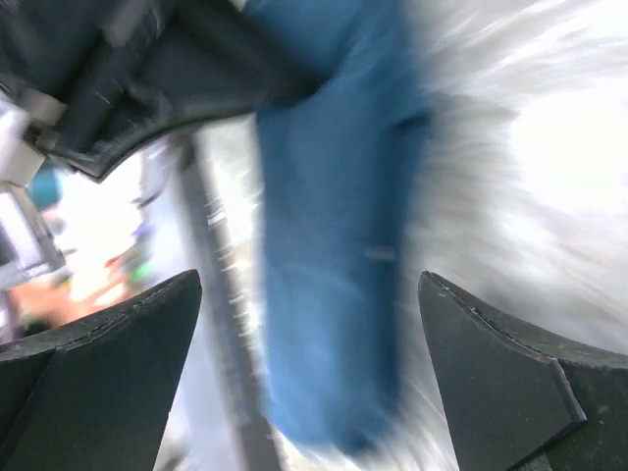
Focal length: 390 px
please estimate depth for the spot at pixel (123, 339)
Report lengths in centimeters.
9.3 centimeters
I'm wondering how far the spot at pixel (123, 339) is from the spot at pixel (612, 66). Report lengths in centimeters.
16.1 centimeters
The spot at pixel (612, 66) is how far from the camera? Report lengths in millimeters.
118 millimeters
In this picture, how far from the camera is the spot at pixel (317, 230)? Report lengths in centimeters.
20.0 centimeters
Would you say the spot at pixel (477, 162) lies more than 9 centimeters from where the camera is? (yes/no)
yes
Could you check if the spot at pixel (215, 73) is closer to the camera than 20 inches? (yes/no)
yes
